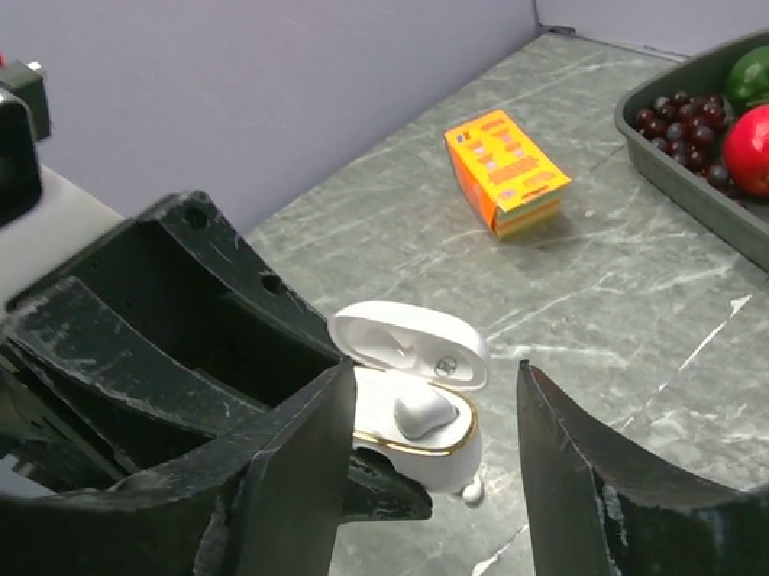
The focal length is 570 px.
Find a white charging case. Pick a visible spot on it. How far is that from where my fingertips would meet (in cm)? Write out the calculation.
Where the fingertips would meet: at (433, 378), depth ≈ 14.9 cm
White charging case: at (400, 343), depth ≈ 17.1 cm
Ahead = object depth − fingertip depth = 17.1 − 14.9 = 2.2 cm
Right of the fingertips ≈ -1.1 cm
Down from the fingertips ≈ -0.8 cm
Total distance = √(ahead² + right² + down²) = √(2.2² + (-1.1)² + (-0.8)²) = 2.6 cm
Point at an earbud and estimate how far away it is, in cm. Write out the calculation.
Location: (422, 411)
Edges: (395, 420), (442, 395)
Size in pixels = √((442 − 395)² + (420 − 395)²) = 53 px
Actual size ≈ 1.4 cm
Depth = focal length × actual size ÷ size in pixels = 570 × 1.4 ÷ 53 = 15.1 cm
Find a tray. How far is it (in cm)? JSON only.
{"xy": [766, 230], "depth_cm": 44.2}
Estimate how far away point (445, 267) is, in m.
0.589
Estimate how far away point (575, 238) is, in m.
0.571
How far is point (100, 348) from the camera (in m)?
0.154
